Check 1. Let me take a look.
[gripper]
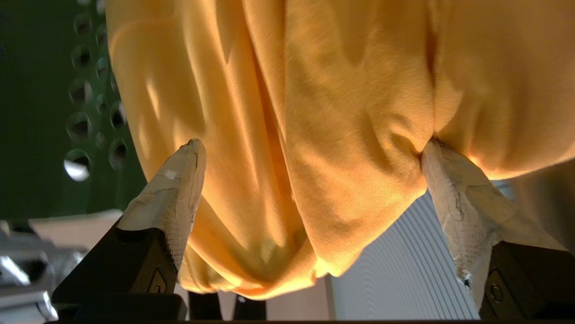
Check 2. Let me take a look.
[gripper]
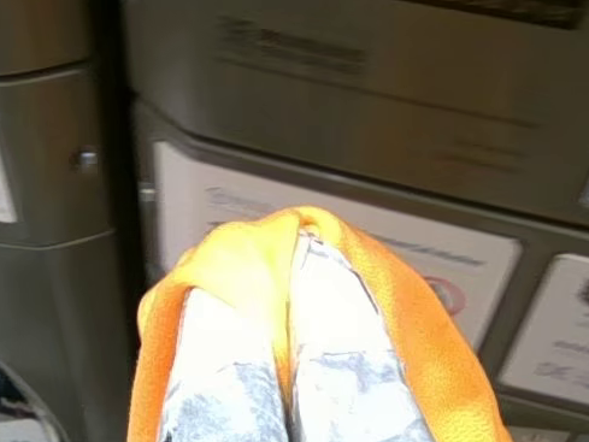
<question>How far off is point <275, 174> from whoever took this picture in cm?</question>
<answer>around 40 centimetres</answer>
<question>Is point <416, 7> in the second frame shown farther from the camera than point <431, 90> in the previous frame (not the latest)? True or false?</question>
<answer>true</answer>
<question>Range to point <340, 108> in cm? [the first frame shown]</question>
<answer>around 12 centimetres</answer>
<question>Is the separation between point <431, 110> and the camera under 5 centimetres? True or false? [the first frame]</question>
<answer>false</answer>
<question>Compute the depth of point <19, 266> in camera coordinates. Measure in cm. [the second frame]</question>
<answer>around 53 centimetres</answer>
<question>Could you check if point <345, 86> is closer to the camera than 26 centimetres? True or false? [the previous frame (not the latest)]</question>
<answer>true</answer>
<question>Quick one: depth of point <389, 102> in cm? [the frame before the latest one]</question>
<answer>around 11 centimetres</answer>
